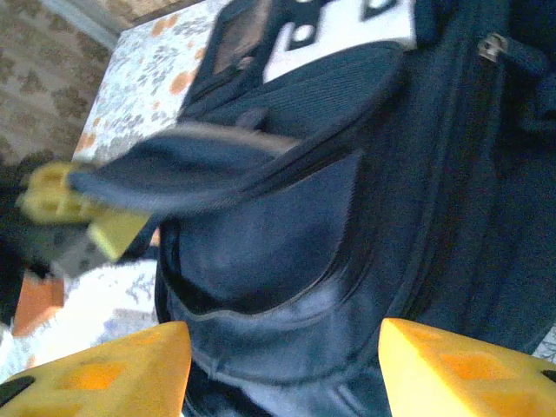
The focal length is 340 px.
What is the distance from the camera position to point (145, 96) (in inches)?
22.41

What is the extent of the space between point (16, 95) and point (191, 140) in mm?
704

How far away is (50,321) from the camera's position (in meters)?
0.53

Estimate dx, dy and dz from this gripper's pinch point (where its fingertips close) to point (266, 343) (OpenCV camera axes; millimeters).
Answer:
(-9, 37, 89)

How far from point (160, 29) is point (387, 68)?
1.875ft

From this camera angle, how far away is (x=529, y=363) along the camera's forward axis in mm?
65

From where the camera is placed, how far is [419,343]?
0.07 meters

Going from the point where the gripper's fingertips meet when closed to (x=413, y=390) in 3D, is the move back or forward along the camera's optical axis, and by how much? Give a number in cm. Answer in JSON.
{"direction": "back", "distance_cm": 2.2}

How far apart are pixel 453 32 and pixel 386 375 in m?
0.17

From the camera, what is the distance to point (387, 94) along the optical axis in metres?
0.16

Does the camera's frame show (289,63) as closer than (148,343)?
No

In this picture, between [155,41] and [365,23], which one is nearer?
[365,23]

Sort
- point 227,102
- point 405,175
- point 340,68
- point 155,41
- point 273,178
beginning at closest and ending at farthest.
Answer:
point 273,178, point 405,175, point 340,68, point 227,102, point 155,41

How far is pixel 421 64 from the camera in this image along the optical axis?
0.18 meters

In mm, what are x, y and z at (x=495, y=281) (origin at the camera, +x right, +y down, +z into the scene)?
(104, 35, 163)

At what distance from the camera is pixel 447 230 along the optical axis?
15.9cm

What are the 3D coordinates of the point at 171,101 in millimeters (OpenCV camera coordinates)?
(-168, -164, 519)

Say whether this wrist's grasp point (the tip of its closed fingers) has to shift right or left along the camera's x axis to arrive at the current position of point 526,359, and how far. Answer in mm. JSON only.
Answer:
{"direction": "right", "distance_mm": 48}

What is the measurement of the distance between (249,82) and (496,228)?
20.3cm

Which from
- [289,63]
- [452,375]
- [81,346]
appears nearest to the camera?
[452,375]

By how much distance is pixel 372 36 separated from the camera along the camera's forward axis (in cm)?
20.4

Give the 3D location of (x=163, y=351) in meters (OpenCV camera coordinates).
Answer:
(-0.026, 0.032, 0.075)

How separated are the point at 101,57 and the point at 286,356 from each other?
2.679ft

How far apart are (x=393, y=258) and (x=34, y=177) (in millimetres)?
195

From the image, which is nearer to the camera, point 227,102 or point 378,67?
point 378,67

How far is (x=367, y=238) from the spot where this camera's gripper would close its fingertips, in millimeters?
79

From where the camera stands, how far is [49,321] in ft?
1.74
